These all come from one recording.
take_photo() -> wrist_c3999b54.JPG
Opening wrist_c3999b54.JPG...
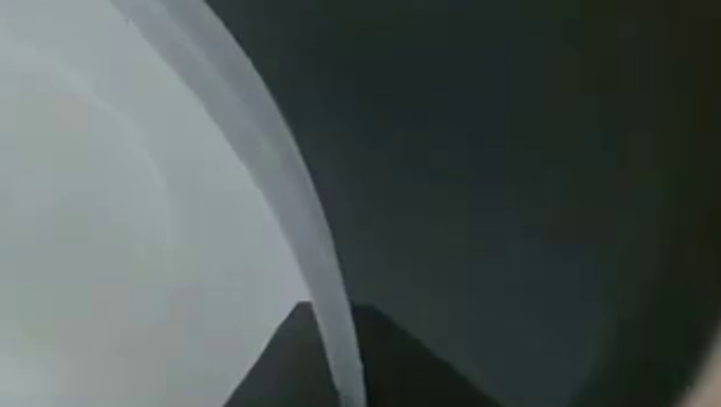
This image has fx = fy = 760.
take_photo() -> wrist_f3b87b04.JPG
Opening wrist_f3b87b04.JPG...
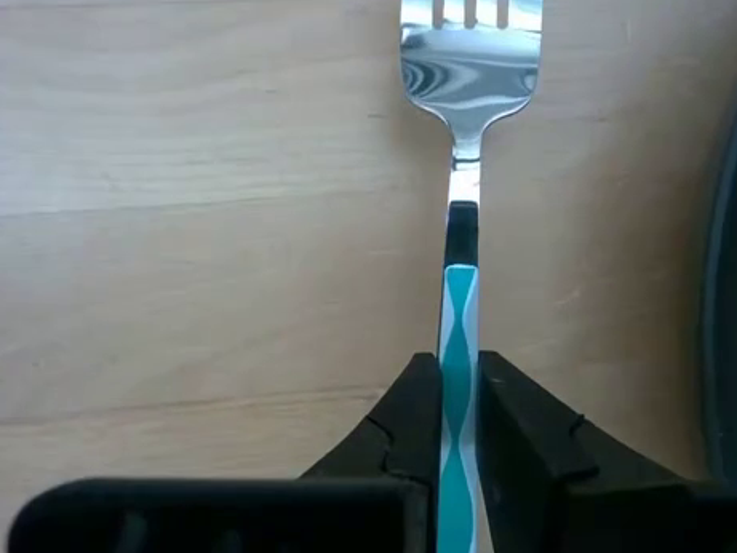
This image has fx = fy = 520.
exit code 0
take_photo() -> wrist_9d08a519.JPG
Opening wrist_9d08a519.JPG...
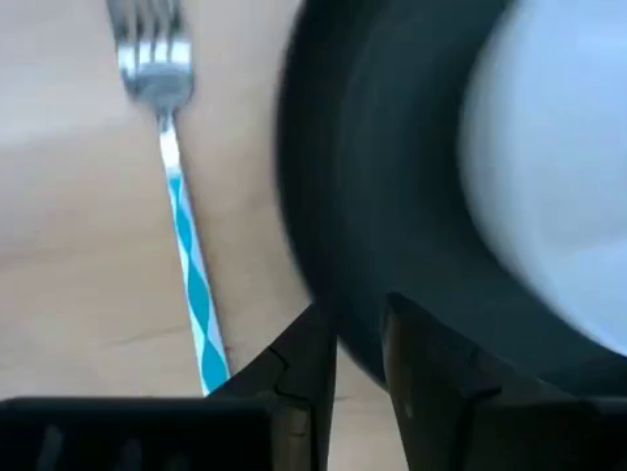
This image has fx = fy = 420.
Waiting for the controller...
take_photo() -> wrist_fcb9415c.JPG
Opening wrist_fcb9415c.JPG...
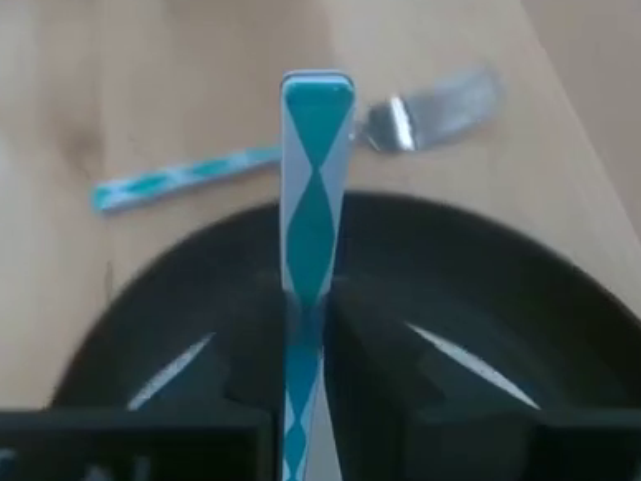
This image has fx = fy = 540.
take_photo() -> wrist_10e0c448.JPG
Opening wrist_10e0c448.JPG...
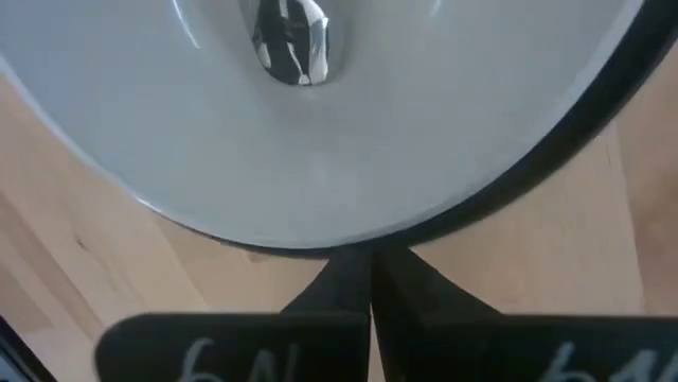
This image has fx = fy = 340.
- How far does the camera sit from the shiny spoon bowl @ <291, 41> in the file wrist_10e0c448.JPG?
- Its depth is about 14.0 cm.
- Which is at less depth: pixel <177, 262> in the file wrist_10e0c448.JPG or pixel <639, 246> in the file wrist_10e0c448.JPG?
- Pixel <639, 246> in the file wrist_10e0c448.JPG, by the look of it.
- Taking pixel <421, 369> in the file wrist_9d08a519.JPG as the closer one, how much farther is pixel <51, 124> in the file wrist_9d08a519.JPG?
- Pixel <51, 124> in the file wrist_9d08a519.JPG is farther by 10.2 cm.
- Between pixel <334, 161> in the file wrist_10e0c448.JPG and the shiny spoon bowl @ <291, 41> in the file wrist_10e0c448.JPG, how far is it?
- Roughly 5.3 cm.
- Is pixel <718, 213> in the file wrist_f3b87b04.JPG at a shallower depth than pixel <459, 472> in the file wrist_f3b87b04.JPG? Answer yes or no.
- No.
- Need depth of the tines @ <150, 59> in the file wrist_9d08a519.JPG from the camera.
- 17.3 cm or so.
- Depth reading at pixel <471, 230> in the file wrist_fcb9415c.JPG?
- It's 21.5 cm away.
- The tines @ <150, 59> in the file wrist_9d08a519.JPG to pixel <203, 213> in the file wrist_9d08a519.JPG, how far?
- They're about 6.7 cm apart.
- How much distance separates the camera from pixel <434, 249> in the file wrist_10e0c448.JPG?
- 17.8 cm.
